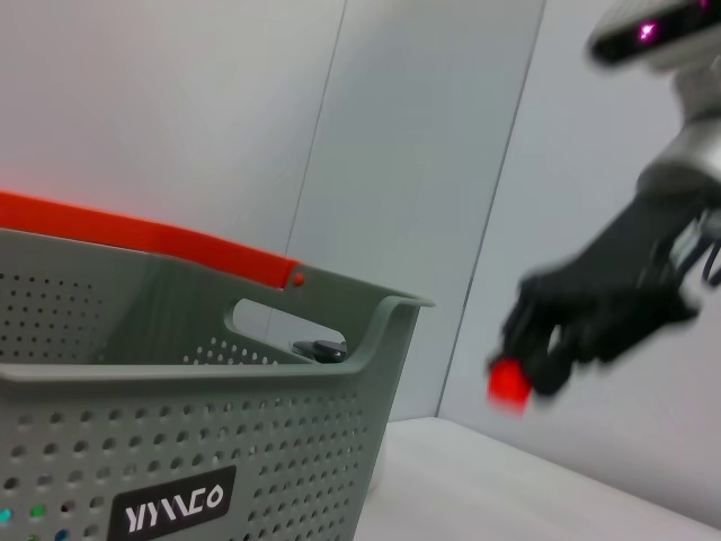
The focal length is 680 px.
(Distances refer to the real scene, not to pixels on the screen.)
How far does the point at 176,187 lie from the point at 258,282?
11.3cm

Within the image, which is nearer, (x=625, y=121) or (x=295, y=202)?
(x=295, y=202)

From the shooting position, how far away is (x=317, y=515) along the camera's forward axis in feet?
1.142

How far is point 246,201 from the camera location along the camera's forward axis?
602 millimetres

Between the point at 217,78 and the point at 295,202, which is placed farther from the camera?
the point at 295,202

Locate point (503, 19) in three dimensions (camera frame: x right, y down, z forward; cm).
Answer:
(18.7, -32.0, 86.5)

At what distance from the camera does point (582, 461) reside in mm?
876

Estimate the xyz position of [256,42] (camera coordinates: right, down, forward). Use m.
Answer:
(-0.080, -0.193, 0.572)

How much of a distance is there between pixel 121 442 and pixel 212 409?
0.039 meters

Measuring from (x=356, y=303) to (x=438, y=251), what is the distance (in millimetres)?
447

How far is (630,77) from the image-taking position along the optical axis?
874 millimetres

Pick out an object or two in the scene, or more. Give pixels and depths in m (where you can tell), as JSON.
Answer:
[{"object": "red block", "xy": [509, 382]}, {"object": "bin", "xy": [282, 417], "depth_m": 0.303}]

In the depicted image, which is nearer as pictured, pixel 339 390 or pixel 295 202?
pixel 339 390

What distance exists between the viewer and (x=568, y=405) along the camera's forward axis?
2.917 feet

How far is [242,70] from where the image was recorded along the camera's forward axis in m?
0.568

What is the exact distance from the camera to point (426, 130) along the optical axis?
31.14 inches

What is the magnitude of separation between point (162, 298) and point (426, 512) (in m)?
0.298

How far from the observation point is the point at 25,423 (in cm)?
20.9
